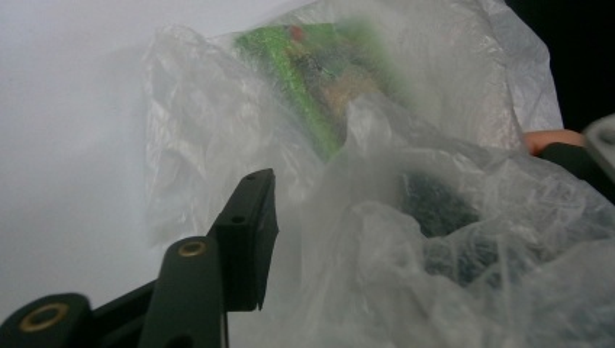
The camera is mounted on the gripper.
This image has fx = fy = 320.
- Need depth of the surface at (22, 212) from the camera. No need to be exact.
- Depth: 13 centimetres.
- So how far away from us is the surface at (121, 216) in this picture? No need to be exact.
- It's about 14 centimetres away.
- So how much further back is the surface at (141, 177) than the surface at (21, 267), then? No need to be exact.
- Roughly 3 centimetres farther from the camera.
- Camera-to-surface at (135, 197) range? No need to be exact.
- Approximately 15 centimetres.
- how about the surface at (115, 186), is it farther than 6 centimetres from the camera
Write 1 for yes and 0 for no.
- 1
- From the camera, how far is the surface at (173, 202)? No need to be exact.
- About 15 centimetres.
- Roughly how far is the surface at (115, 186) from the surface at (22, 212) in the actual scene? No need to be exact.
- Looks like 3 centimetres.
